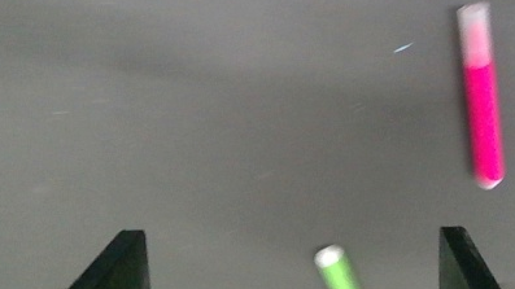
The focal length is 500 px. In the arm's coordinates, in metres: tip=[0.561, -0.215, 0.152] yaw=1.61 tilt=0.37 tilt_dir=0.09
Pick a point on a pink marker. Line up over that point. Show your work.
Pink marker: pixel (474, 17)
Going straight down, the gripper lands at: (304, 59)
Error right in the picture ≈ 0.099 m
Error up in the picture ≈ 0.027 m
Picture right, in the arm's axes = (cos(yaw), sin(yaw)) = (cos(1.61), sin(1.61)) = (-0.039, 0.999)
Picture up, in the arm's axes = (-sin(yaw), cos(yaw)) = (-0.999, -0.039)
Move = error right * picture right + error up * picture up = 0.099 * (-0.039, 0.999) + 0.027 * (-0.999, -0.039) = (-0.031, 0.098) m
Goal = tip + move = (0.561, -0.215) + (-0.031, 0.098) = (0.530, -0.117) m
Length of the move = sqrt((-0.031)^2 + 0.098^2) = 0.103 m
Lined up before the move (within 0.02 m)? 0.103 >= 0.02, so no
